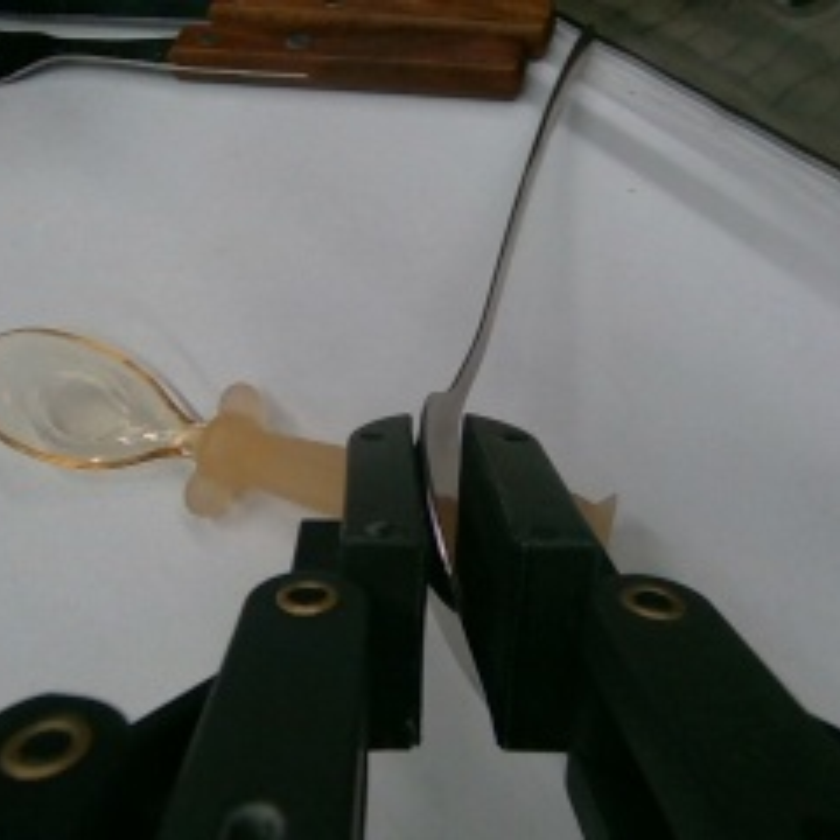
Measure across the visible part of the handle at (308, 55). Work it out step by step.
Actual size ~ 9.6 cm
Edge pixels: (173, 47), (523, 69)
Size in pixels = sqrt((523 - 173)**2 + (69 - 47)**2) = 351 px
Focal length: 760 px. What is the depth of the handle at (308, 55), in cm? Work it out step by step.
Depth = focal length * actual size / size in pixels = 760 * 9.6 / 351 = 20.8 cm
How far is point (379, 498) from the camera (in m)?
0.081
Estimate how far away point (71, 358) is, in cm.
17.4
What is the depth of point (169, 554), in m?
0.148
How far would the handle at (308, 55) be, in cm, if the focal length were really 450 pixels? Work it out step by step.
Depth = focal length * actual size / size in pixels = 450 * 9.6 / 351 = 12.3 cm
